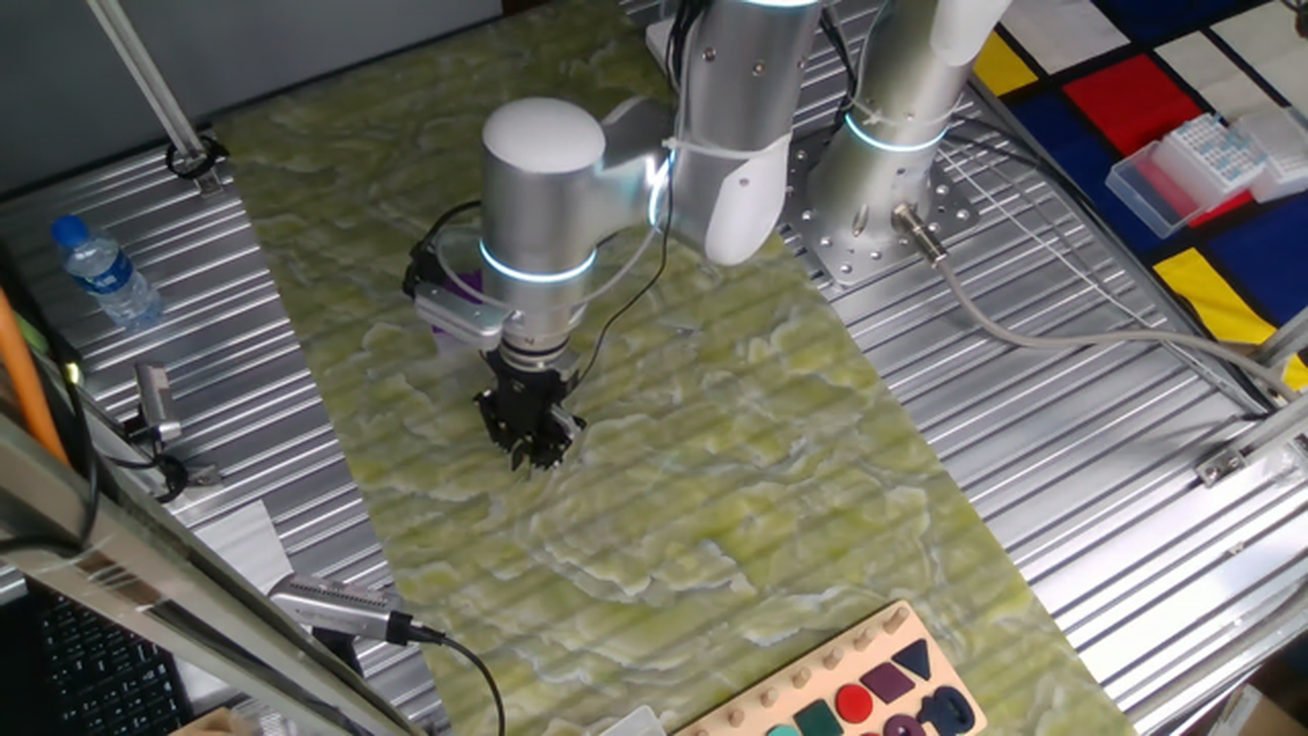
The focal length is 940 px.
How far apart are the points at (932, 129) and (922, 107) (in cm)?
4.9
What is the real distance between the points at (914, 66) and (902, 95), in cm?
4.0
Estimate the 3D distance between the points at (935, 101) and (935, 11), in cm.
13.2
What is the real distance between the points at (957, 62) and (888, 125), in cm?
10.7
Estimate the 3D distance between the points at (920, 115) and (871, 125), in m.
0.057
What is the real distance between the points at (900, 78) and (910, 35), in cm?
5.3
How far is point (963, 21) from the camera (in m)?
0.899
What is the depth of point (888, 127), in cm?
105.5
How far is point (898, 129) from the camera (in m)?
1.052
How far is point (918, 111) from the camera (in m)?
1.025
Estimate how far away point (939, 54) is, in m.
0.950
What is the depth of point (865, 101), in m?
1.048
